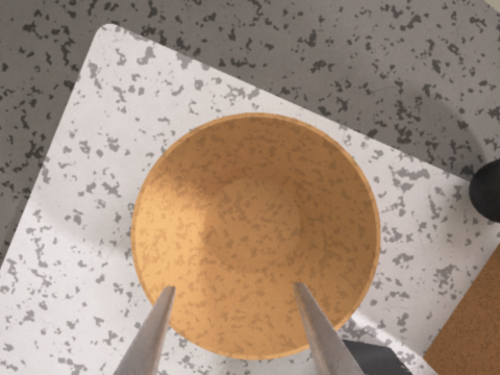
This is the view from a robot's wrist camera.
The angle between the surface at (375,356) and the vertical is 0°.
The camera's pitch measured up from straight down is 4°.
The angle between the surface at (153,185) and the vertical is 33°.
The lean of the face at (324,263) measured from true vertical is 41°.
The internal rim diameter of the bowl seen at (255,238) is 121 mm.
